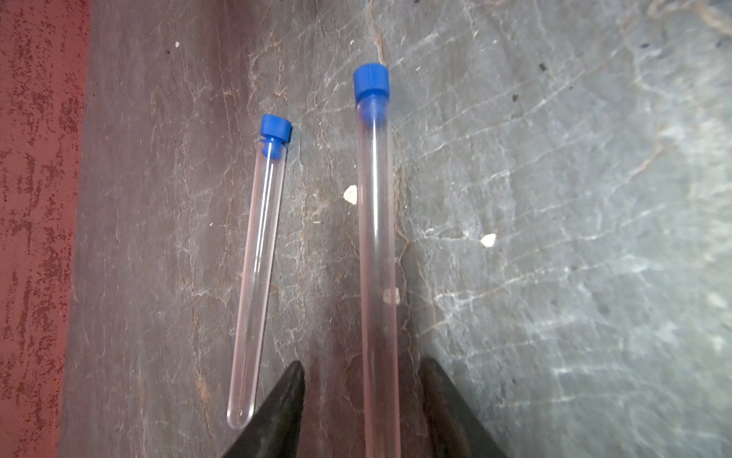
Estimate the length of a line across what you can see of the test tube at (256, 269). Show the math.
Physical span: about 16.5 cm
Edges: (235, 429), (277, 116)
Span in the image = sqrt((277 - 235)^2 + (429 - 116)^2) = 316 px
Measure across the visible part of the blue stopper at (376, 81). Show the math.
Physical span: about 1.5 cm
Edges: (354, 84), (388, 80)
Span in the image = sqrt((388 - 354)^2 + (84 - 80)^2) = 34 px
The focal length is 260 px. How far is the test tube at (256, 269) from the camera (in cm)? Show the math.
Depth = focal length * physical span / span in the image = 260 * 16.5 / 316 = 13.6 cm
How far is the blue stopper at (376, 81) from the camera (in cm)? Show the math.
Depth = focal length * physical span / span in the image = 260 * 1.5 / 34 = 11.5 cm
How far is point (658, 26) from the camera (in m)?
0.074
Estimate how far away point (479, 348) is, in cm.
9.2
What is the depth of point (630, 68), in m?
0.076
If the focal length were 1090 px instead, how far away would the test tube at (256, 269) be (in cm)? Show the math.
Depth = focal length * physical span / span in the image = 1090 * 16.5 / 316 = 56.9 cm
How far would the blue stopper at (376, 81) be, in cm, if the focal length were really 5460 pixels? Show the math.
Depth = focal length * physical span / span in the image = 5460 * 1.5 / 34 = 240.9 cm
